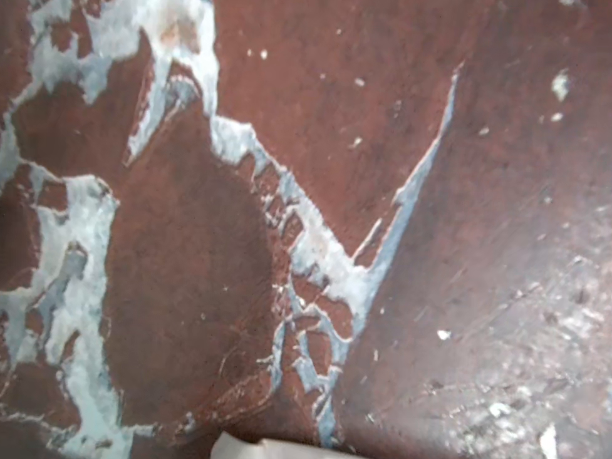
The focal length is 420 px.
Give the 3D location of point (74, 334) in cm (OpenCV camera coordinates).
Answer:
(-6.1, 2.6, 10.0)

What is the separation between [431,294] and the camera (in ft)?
0.349

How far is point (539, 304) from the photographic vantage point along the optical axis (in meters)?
0.108

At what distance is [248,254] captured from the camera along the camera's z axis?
0.104 meters

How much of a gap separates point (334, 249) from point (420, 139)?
3.0 centimetres

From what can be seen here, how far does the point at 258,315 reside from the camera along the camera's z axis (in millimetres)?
104

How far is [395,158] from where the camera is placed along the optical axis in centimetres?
10.6

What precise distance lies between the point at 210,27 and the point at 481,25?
0.200ft

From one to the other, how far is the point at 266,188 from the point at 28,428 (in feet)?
0.292

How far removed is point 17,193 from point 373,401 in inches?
4.09

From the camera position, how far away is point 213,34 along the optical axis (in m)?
0.103

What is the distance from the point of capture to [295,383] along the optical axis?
0.104 meters

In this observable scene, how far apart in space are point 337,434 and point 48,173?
97 mm

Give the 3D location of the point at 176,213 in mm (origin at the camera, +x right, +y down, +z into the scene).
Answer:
(-33, -4, 102)

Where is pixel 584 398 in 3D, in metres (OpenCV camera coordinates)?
(0.063, 0.038, 0.109)

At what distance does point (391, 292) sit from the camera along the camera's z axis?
106 mm

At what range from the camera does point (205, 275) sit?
0.337ft

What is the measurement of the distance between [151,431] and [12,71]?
9.4 cm
